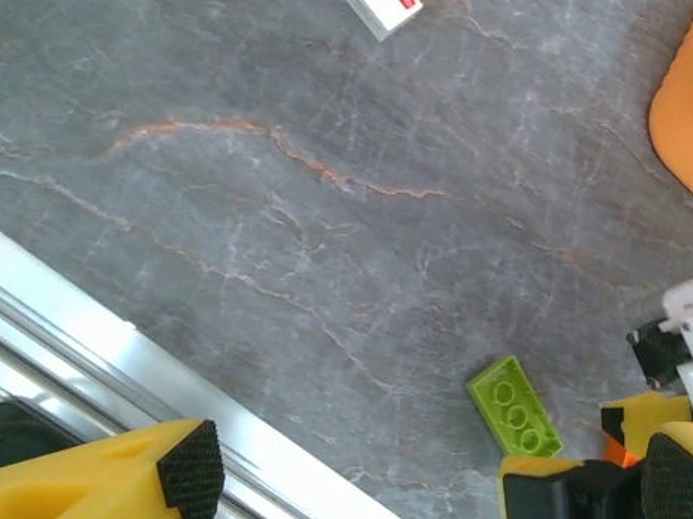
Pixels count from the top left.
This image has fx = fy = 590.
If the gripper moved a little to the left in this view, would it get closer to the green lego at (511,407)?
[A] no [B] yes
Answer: A
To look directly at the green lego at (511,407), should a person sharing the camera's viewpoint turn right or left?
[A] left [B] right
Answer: B
